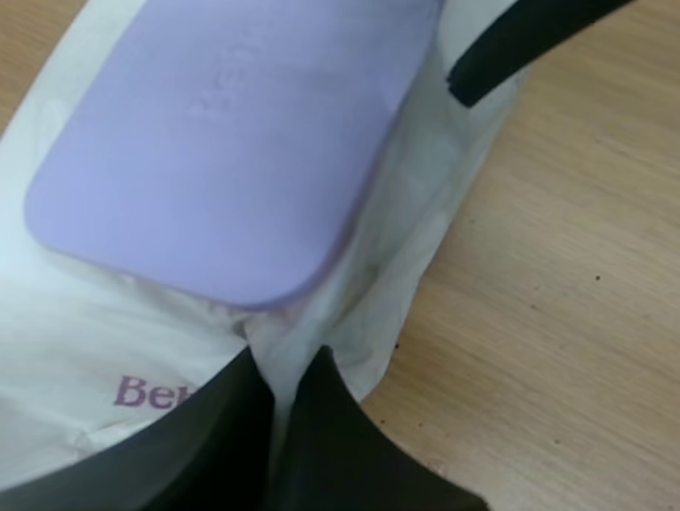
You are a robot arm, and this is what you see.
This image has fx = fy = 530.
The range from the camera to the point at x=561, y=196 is 19.6cm.
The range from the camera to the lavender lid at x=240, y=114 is 11.6cm.
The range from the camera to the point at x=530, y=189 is 19.7cm.
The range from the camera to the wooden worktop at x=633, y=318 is 17.7cm.
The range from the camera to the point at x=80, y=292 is 12.1cm.
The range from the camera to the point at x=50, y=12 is 23.6cm.
